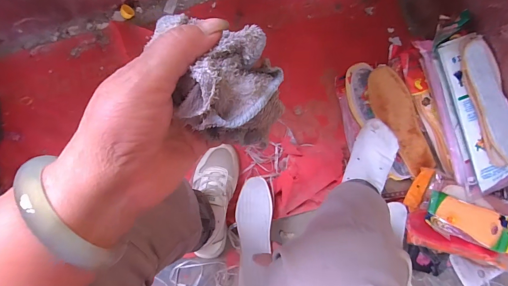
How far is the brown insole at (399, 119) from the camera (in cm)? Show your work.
Endpoints: (378, 66), (430, 168)
True size ≈ 23.7 cm
Size in pixels = √((430 − 378)² + (168 − 66)²) = 114 px
Focal length ≈ 300 px
Distance = focal length × true size / size in pixels = 300 × 23.7 / 114 = 62.4 cm
